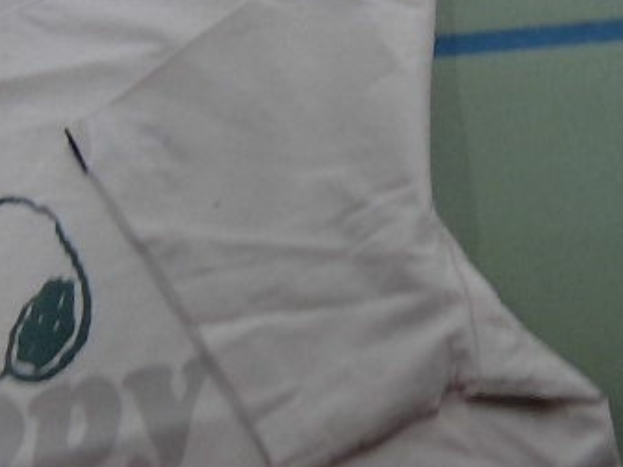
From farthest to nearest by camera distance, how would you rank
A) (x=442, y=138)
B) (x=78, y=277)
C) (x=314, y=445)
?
(x=78, y=277)
(x=442, y=138)
(x=314, y=445)

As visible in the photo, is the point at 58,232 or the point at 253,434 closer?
the point at 253,434

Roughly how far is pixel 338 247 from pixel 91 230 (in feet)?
0.34

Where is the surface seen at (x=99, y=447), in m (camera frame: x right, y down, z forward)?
(-0.078, 0.080, 0.334)

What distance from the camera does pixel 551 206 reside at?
0.32m

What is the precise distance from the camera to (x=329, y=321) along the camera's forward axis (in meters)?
0.32

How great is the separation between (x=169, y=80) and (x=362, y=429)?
168 mm

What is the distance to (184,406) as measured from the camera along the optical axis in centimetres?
33.0

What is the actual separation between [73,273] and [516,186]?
7.05 inches

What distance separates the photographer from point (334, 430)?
310 mm

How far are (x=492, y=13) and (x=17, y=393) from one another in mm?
240

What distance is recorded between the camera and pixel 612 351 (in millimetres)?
296

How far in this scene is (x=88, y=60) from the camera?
0.38 metres

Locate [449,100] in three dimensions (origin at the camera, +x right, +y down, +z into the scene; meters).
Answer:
(0.055, -0.053, 0.337)

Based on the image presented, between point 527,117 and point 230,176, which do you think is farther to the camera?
point 230,176

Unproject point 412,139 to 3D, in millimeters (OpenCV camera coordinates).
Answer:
(40, -37, 335)

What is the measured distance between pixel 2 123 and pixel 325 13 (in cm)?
14.7

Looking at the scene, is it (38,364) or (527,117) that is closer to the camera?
(527,117)

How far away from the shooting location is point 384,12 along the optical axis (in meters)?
0.35

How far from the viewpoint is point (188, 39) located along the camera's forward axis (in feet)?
1.23

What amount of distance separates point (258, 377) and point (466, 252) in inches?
3.54

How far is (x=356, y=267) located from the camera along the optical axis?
32.5 cm

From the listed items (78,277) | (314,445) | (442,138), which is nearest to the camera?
(314,445)
